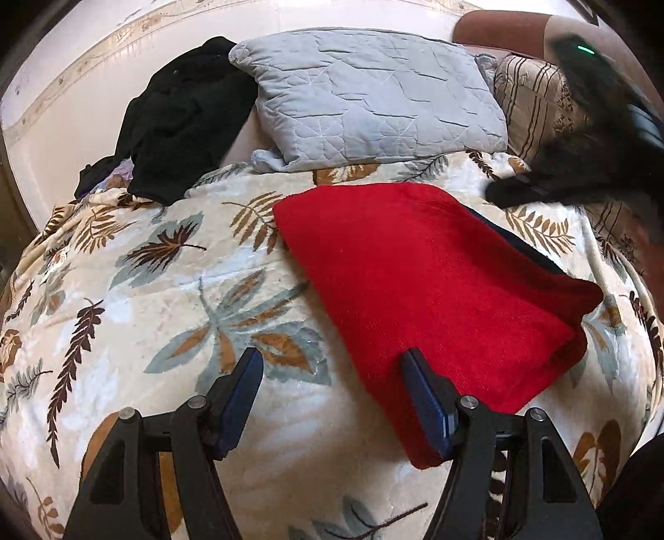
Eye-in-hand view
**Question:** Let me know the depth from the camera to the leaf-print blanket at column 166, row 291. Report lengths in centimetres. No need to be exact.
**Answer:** around 23 centimetres

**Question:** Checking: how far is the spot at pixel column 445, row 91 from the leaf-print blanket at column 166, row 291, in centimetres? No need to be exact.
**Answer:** around 61 centimetres

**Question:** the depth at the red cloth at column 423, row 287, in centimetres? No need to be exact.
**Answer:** around 16 centimetres

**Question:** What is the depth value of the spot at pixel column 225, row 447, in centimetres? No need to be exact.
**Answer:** around 6 centimetres

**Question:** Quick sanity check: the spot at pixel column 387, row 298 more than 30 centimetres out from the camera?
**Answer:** nope

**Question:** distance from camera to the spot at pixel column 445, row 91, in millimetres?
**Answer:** around 379 millimetres

